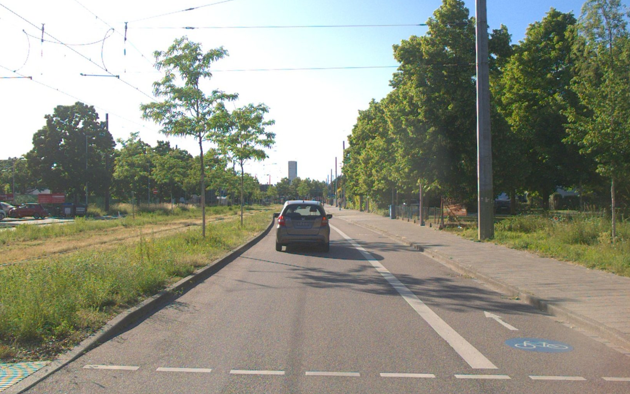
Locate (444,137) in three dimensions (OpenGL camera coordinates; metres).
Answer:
(5.85, 2.58, -28.29)

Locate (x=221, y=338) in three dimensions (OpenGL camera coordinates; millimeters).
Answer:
(-1069, -1543, -7142)

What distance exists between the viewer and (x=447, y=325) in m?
8.20

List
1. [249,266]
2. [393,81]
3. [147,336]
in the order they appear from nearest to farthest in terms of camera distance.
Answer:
[147,336] → [249,266] → [393,81]

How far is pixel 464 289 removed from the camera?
1171 cm

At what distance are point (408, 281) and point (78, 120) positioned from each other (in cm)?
6664

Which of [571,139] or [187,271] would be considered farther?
[571,139]

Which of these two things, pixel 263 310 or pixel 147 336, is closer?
pixel 147 336

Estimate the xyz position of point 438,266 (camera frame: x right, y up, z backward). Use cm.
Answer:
(312, -168, -1576)

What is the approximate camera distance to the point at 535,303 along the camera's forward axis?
10.1m

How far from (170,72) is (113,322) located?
38.0ft

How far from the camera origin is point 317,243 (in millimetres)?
18044

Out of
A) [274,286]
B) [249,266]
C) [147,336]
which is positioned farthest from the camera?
[249,266]

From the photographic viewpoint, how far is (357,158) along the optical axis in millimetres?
62400

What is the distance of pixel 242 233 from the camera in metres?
26.0

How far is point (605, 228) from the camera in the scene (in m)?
20.2

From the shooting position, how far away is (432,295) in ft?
35.6

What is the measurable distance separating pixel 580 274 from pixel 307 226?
7.93m

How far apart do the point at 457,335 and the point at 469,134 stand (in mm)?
22465

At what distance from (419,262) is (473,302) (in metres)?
6.61

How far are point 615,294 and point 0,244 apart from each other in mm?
19806

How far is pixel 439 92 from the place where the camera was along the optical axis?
29.4 metres
